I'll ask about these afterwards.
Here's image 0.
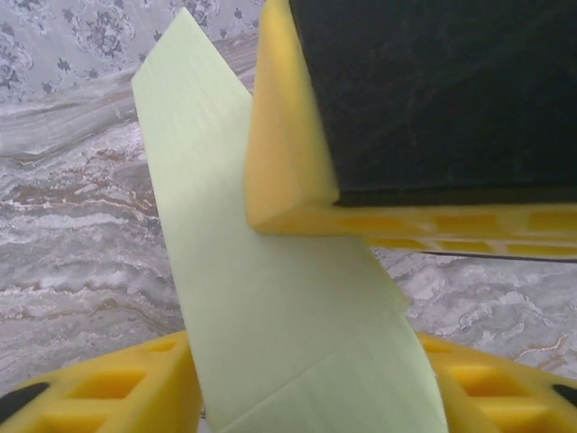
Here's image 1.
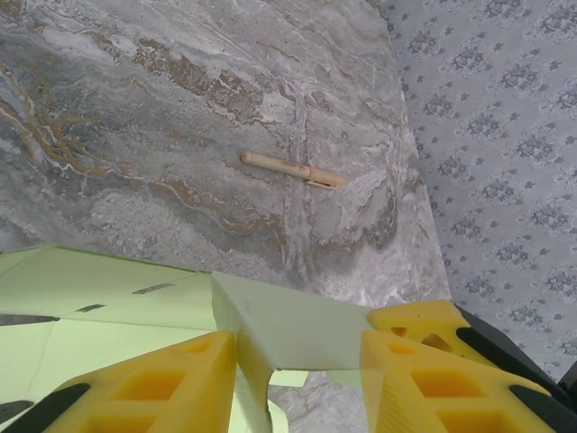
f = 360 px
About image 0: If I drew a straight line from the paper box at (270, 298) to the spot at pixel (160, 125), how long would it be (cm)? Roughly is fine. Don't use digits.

eight centimetres

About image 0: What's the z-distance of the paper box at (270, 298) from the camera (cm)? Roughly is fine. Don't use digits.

seven centimetres

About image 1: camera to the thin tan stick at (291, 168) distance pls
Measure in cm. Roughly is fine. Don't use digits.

thirty-three centimetres

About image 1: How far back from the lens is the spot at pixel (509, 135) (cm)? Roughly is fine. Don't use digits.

fifty-eight centimetres

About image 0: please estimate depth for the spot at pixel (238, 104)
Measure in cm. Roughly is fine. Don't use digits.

nine centimetres

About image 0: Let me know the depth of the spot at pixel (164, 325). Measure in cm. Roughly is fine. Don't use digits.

nineteen centimetres

